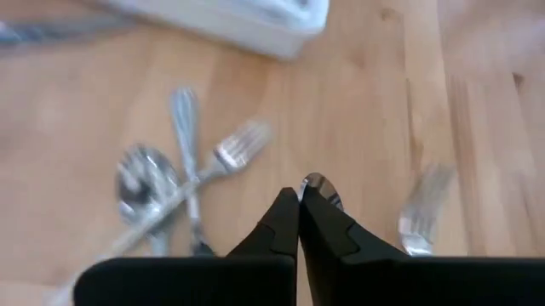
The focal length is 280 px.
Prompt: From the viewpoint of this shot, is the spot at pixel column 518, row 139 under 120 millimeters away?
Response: no

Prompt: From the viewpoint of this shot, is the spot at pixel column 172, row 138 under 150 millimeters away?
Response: no

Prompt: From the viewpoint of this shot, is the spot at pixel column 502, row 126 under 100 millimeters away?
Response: no

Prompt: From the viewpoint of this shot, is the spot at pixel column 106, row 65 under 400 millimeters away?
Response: yes

